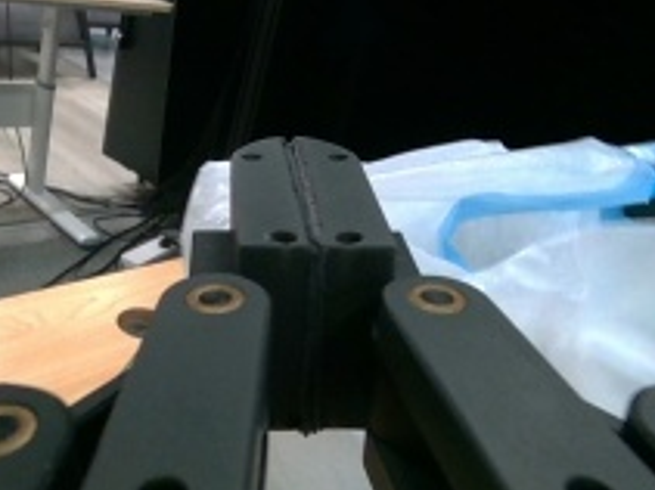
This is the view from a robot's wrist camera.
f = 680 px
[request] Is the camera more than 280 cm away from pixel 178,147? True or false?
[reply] false
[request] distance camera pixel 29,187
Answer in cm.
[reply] Close to 207.5 cm.
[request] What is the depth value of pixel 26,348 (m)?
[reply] It's about 0.509 m away.
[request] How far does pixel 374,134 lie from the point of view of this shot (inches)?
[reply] Approximately 64.1 in.
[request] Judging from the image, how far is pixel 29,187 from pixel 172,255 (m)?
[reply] That's roughly 0.545 m.
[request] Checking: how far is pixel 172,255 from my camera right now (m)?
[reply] Estimated at 1.994 m.
